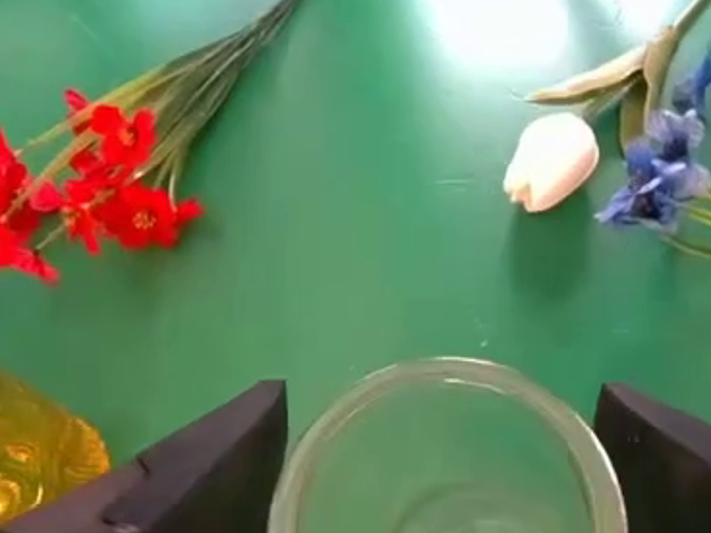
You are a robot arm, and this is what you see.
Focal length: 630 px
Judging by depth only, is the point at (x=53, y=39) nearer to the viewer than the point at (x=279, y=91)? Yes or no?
no
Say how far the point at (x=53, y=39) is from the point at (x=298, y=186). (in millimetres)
266 mm
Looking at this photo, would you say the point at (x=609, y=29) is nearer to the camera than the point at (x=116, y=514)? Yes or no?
no
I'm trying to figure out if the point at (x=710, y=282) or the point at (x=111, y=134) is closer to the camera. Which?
the point at (x=710, y=282)
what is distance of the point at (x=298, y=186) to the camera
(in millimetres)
339 mm
